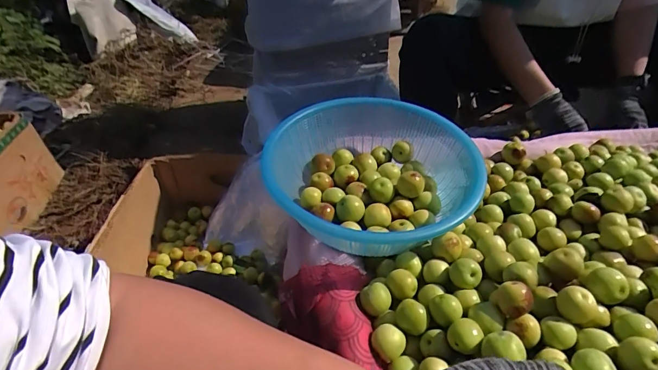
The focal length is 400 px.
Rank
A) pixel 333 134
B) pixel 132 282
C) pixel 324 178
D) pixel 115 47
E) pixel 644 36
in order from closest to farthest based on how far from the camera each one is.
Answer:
pixel 132 282 → pixel 324 178 → pixel 333 134 → pixel 644 36 → pixel 115 47

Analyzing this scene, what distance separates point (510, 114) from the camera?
129.5cm

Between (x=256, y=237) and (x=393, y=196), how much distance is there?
0.52m

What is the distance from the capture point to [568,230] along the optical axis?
52.8cm

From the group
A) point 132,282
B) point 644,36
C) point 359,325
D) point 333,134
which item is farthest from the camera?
point 644,36

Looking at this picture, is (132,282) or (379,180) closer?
(132,282)

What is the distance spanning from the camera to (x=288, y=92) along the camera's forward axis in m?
1.31

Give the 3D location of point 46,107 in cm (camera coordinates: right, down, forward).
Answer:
(-110.5, -30.5, 155.5)

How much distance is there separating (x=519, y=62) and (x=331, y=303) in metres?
0.85

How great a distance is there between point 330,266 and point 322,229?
6.4 centimetres

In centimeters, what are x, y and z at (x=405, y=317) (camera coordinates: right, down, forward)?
(8.0, 13.8, 41.2)

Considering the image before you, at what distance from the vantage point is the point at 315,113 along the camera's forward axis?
599 millimetres

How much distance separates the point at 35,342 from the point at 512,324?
376mm

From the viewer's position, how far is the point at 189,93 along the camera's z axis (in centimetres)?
198.1

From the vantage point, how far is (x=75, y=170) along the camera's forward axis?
4.457ft

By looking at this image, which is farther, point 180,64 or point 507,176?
point 180,64

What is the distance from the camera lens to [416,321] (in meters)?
0.41

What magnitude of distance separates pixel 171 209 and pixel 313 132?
0.64m

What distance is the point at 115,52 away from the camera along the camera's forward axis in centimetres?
243.4

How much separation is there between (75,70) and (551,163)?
250.3cm

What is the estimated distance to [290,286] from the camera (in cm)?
48.1

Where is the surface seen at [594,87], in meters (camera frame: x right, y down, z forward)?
(0.670, -0.248, 1.005)

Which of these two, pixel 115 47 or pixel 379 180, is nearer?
pixel 379 180
